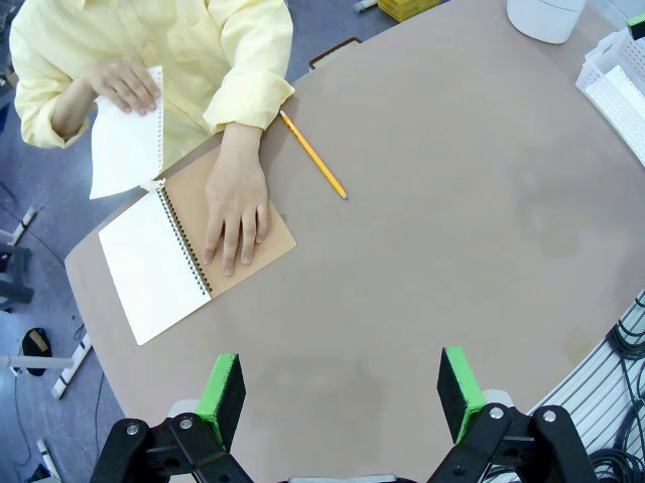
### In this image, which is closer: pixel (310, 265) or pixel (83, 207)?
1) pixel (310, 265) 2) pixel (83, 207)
1

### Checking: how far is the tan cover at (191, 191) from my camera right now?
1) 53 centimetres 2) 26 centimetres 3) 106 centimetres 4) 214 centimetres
1

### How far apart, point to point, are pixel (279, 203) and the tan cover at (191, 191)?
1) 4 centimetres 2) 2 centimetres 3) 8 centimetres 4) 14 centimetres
4

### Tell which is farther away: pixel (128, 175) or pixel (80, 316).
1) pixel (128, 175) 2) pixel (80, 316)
2

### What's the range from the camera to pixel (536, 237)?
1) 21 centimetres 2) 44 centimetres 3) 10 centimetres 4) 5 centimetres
2

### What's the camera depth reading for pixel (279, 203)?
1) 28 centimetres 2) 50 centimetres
2

